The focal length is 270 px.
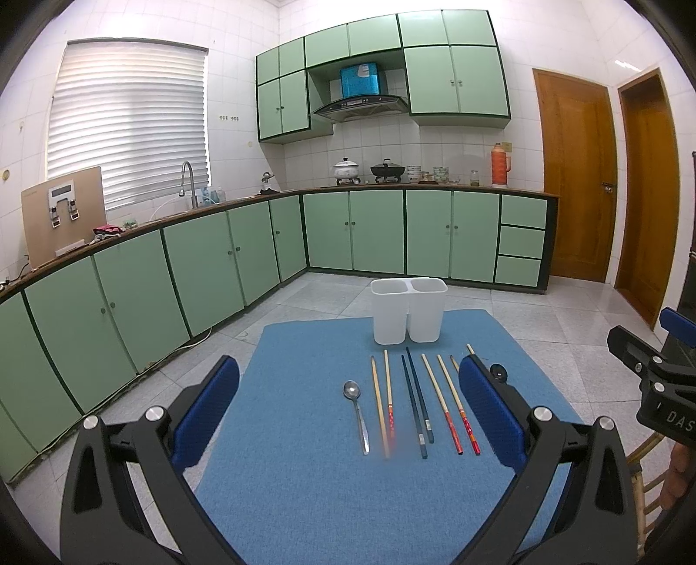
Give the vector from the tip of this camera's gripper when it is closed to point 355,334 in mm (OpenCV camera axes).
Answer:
(13, 78, 471)

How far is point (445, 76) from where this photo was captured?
4.843 feet

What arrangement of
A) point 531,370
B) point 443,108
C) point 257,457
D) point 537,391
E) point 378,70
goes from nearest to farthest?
point 257,457 < point 537,391 < point 531,370 < point 443,108 < point 378,70

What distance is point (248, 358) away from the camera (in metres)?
1.337

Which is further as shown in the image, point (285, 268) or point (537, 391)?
point (285, 268)

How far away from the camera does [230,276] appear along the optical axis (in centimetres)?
166.3

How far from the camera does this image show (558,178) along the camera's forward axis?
1.735 meters

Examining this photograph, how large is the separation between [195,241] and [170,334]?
0.564 m

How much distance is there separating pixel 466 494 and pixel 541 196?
6.457ft

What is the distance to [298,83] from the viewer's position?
1.954 m

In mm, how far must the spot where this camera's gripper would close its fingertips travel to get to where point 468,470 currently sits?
289

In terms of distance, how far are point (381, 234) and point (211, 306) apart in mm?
1403

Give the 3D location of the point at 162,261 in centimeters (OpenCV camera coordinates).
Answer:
(-101.7, -13.0, 118.8)

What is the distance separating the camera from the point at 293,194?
223.3 cm

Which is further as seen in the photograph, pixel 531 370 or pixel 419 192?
pixel 419 192

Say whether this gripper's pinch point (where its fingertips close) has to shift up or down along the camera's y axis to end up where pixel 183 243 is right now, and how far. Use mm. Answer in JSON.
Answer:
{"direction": "up", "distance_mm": 273}

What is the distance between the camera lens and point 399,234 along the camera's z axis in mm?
2075

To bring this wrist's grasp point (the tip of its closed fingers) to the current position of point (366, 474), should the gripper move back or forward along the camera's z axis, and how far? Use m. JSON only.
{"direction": "forward", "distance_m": 0.149}

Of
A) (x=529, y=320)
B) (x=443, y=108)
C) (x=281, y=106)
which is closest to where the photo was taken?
(x=529, y=320)

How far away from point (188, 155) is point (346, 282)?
1.736 metres

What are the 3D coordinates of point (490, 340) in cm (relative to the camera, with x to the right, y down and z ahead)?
(31.2, 12.3, 52.3)

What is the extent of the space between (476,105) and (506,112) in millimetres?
237

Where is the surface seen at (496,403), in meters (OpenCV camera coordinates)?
(0.050, 0.041, 0.075)

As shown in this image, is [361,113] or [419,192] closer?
[419,192]

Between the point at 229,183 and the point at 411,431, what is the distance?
2441mm

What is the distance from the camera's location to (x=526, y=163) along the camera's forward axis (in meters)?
1.832

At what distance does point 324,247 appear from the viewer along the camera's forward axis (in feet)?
7.916
